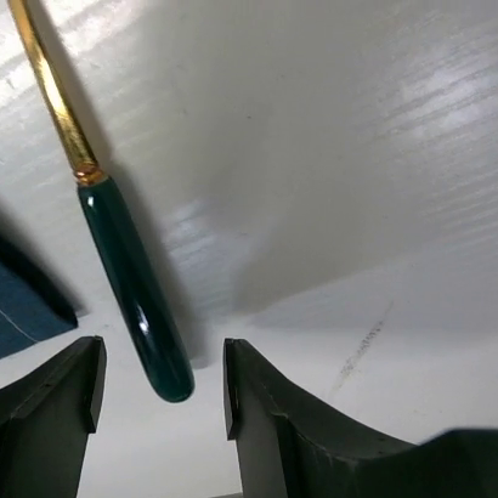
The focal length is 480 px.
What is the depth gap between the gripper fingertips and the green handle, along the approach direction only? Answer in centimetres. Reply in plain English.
Approx. 1.3 centimeters.
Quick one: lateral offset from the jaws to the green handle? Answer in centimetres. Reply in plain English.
Probably 1.1 centimeters to the left.
